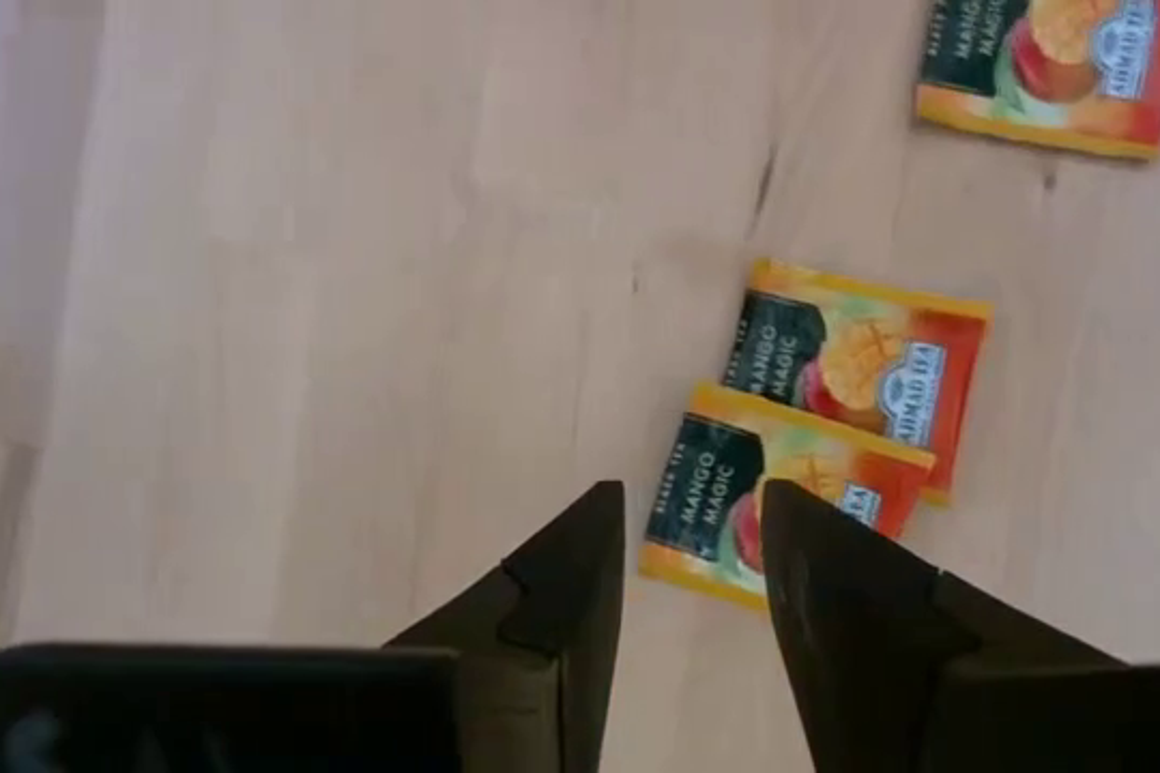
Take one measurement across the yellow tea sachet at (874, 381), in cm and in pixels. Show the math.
Actual span ≈ 7.3 cm
Edge pixels: (733, 349), (965, 403)
Span in the image = √((965 − 733)² + (403 − 349)²) = 238 px
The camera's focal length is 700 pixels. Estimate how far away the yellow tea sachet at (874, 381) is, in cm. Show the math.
Depth = focal length × actual span / span in the image = 700 × 7.3 / 238 = 21.5 cm
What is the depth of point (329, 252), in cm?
23.0
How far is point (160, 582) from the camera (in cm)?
23.0
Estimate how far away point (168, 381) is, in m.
0.232
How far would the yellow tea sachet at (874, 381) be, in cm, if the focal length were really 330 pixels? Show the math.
Depth = focal length × actual span / span in the image = 330 × 7.3 / 238 = 10.1 cm
